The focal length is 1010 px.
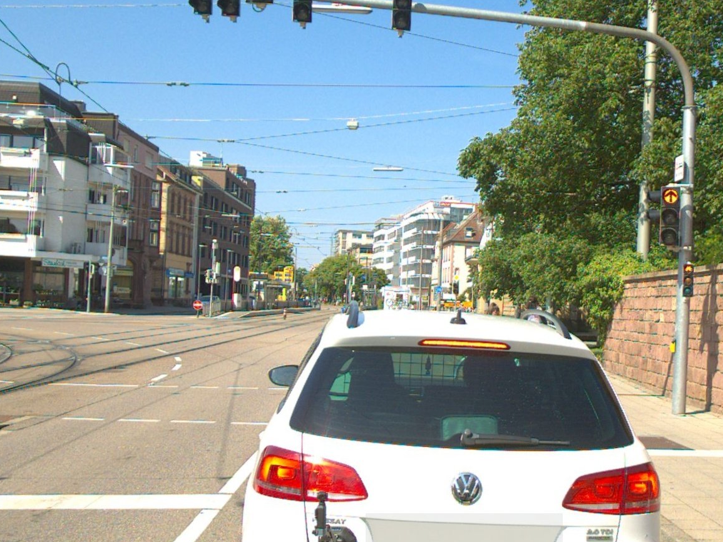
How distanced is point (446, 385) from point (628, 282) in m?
17.8

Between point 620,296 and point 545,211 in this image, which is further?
point 545,211

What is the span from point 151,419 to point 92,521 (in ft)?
18.1

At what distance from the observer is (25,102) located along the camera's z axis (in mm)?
74680

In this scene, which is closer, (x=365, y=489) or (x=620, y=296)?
(x=365, y=489)

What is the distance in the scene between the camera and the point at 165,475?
8534 mm

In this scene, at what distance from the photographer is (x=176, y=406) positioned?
1383cm

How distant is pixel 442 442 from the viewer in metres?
3.58

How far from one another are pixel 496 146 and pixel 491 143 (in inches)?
7.2

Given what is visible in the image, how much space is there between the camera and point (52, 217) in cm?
7146

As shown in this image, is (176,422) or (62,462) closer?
(62,462)

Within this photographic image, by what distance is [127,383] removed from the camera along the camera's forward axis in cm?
1734

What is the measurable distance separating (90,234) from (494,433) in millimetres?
77429

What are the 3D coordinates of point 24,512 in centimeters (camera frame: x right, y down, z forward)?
(-231, 158, 706)

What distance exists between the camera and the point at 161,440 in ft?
35.1

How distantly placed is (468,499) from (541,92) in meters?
24.0

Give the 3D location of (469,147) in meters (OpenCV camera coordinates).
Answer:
(2.98, -3.25, 27.87)

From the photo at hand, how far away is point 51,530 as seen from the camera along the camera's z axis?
6.58 meters

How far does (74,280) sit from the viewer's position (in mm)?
74116

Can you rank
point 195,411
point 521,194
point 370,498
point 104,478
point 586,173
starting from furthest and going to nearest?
point 521,194 → point 586,173 → point 195,411 → point 104,478 → point 370,498

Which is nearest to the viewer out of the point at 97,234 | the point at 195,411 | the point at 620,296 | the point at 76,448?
the point at 76,448

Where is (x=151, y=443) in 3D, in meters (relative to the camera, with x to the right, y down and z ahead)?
(-2.12, 1.66, 10.32)

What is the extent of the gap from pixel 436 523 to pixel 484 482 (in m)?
0.22
